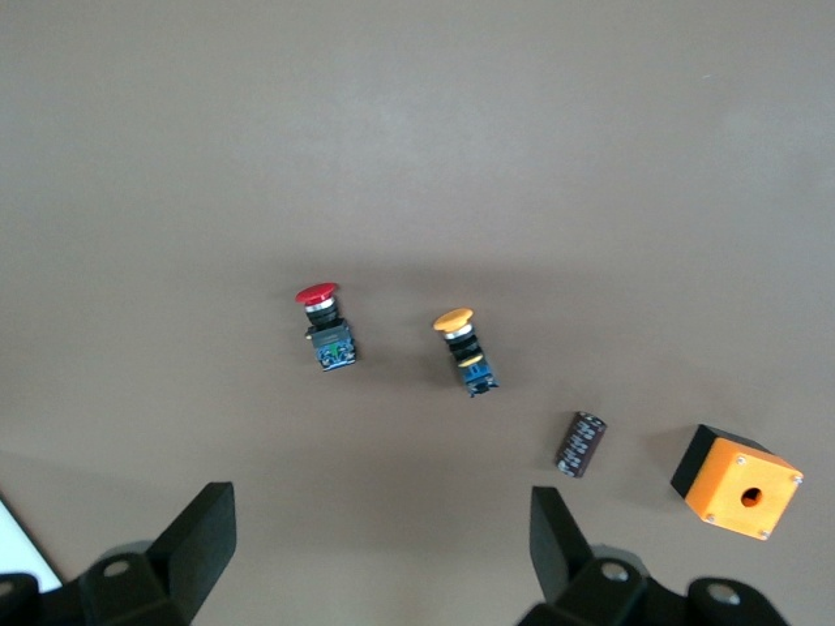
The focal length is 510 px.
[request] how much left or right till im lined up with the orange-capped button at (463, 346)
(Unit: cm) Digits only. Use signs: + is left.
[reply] -5.4
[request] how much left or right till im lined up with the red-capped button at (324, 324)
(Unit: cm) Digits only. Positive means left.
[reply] 7.6
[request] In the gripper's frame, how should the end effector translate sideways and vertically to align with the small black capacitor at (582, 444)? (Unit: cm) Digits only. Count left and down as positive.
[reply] [-17.5, 10.8]
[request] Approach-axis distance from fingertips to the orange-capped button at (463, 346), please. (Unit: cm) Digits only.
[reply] 31.2
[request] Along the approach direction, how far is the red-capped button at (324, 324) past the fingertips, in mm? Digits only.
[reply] 311
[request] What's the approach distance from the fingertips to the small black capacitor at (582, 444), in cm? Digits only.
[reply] 32.6
